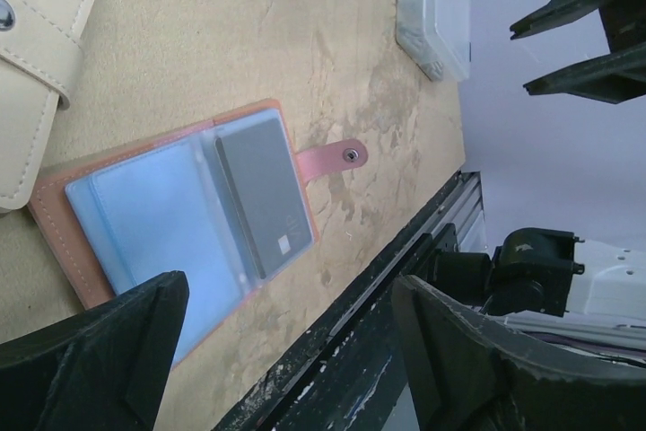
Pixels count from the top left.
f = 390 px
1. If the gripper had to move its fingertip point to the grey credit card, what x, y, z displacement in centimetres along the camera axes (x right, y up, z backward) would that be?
(-2.4, 6.2, -7.7)
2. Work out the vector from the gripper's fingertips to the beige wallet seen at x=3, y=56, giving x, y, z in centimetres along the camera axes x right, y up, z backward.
(-8.1, 7.1, 3.7)
